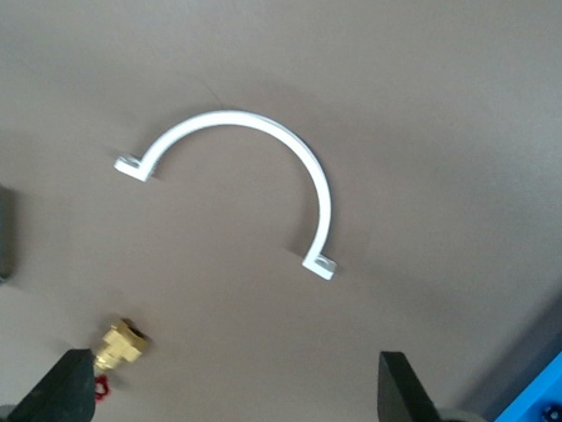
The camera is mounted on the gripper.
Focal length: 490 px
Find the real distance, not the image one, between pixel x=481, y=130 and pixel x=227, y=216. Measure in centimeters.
roughly 21.7 cm
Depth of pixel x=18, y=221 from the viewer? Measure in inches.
Maybe 17.1 in.
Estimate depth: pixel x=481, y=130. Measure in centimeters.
Somewhere near 38.1 cm.
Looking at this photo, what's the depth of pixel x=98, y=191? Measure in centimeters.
The depth is 42.0 cm.
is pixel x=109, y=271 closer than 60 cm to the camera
yes
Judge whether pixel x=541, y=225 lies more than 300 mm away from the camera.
yes
